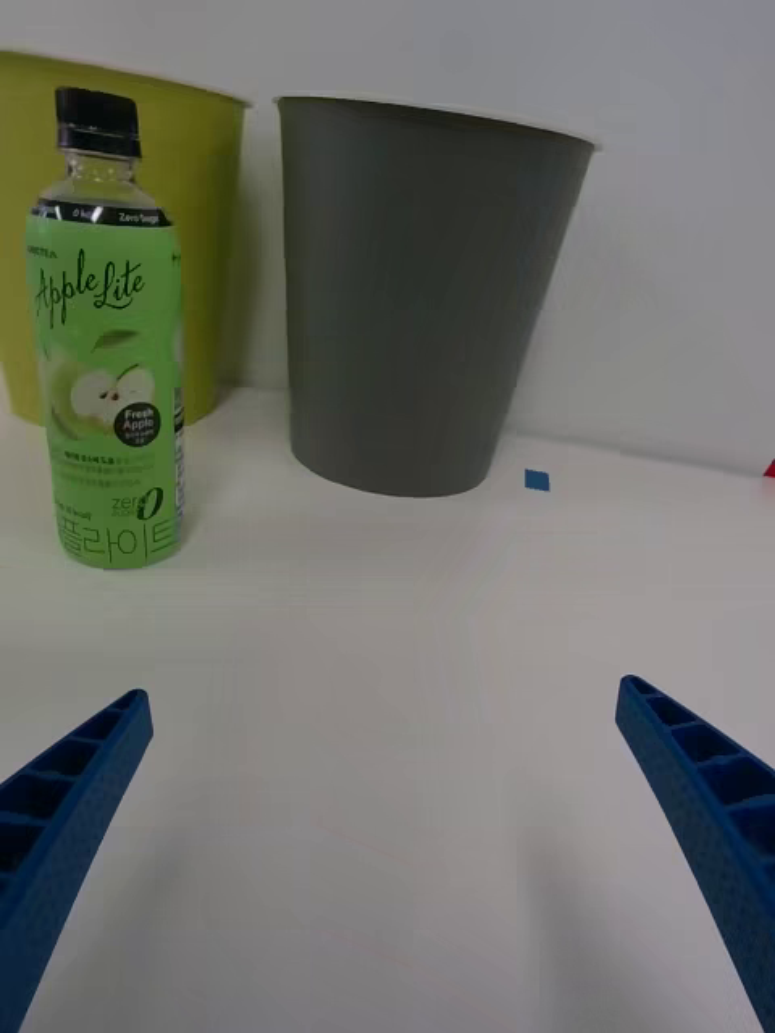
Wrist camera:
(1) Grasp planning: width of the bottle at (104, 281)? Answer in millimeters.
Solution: 59 mm
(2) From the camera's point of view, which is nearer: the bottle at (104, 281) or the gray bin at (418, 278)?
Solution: The bottle
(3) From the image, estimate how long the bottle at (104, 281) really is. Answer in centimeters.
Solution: 20.5 cm
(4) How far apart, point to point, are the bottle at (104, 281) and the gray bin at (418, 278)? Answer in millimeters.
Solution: 175 mm
